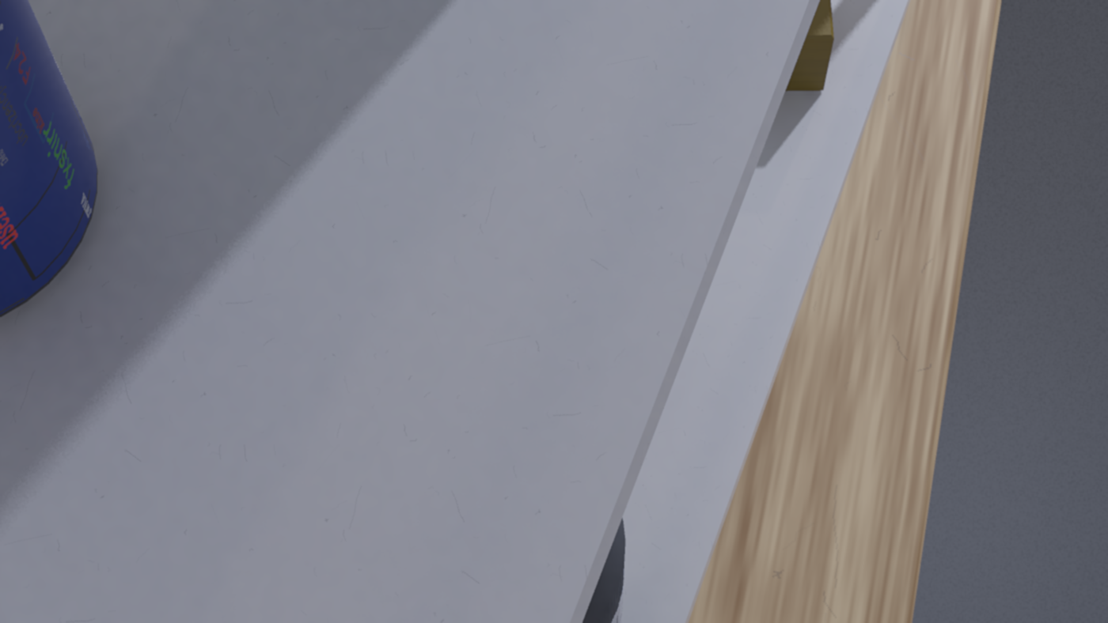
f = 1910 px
- the surface at (700, 345) depth from viewpoint: 64.7 centimetres
- the surface at (965, 126) depth from viewpoint: 70.2 centimetres
- the surface at (558, 360) depth from viewpoint: 31.2 centimetres
- the surface at (698, 551) depth from viewpoint: 61.5 centimetres
- the surface at (881, 43) depth from viewpoint: 69.9 centimetres
- the surface at (608, 619) depth from viewpoint: 47.8 centimetres
